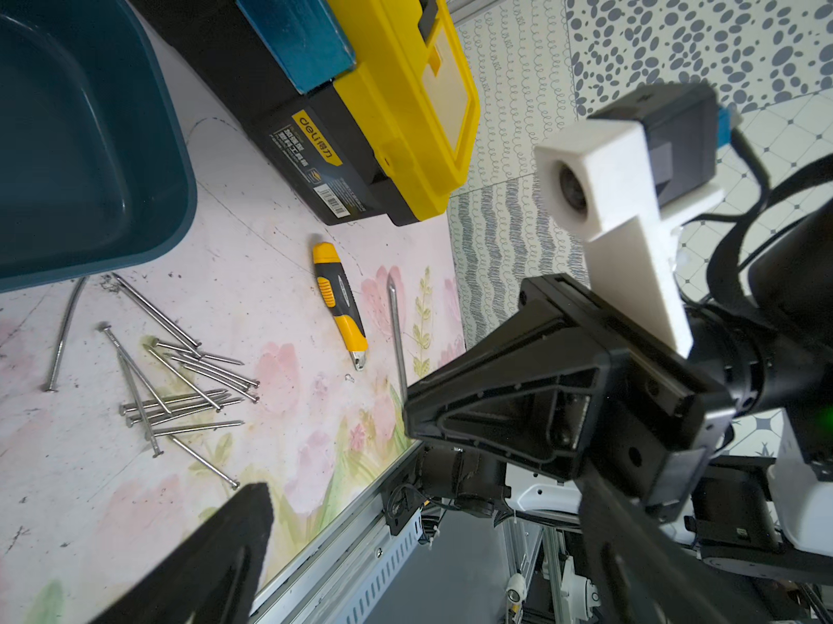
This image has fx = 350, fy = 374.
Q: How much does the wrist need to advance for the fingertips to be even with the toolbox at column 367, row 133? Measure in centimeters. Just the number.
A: 25
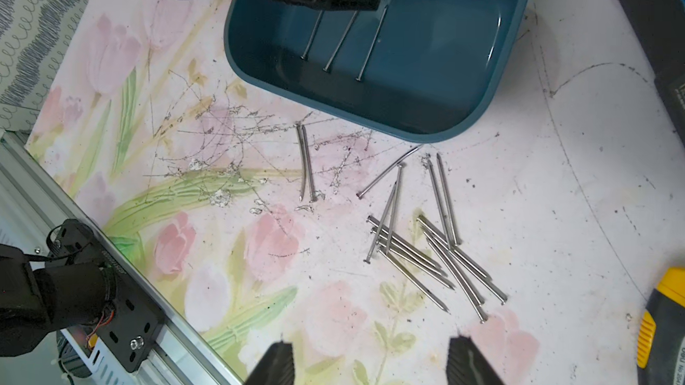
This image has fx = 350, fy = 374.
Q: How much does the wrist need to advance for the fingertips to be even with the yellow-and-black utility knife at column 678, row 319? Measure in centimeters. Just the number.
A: 10
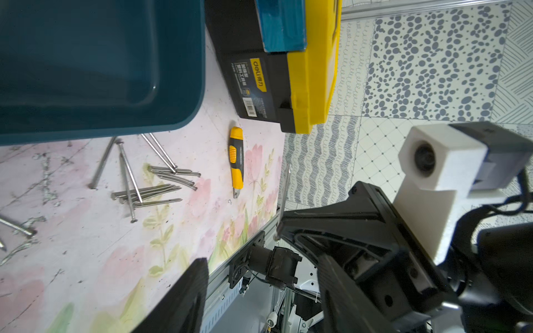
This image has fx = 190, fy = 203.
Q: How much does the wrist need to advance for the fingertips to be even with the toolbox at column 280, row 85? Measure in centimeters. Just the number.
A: 25
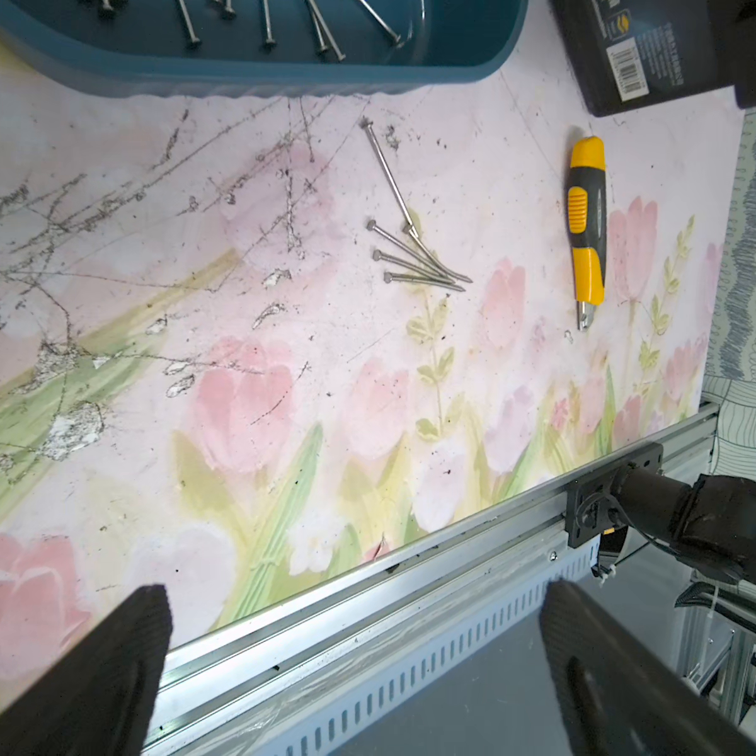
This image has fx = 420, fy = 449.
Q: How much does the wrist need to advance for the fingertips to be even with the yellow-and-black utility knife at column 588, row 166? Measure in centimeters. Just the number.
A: 31
